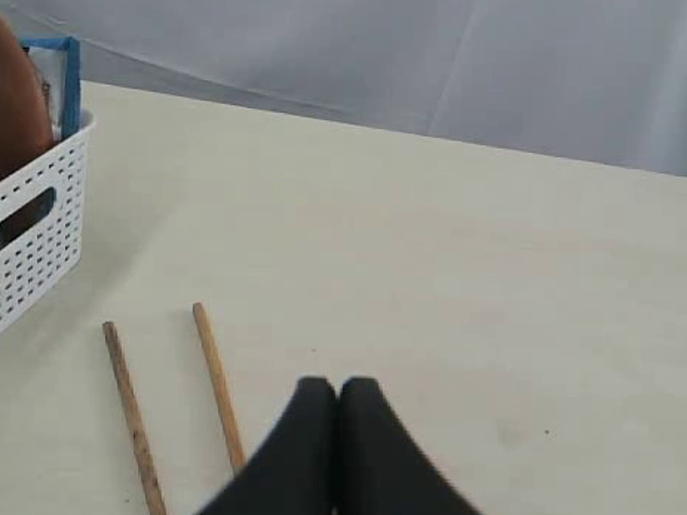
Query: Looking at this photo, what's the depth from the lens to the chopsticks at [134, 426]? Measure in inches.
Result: 14 inches
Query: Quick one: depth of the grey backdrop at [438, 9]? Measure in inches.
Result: 38 inches
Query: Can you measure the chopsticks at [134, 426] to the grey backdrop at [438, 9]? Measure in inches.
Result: 31 inches
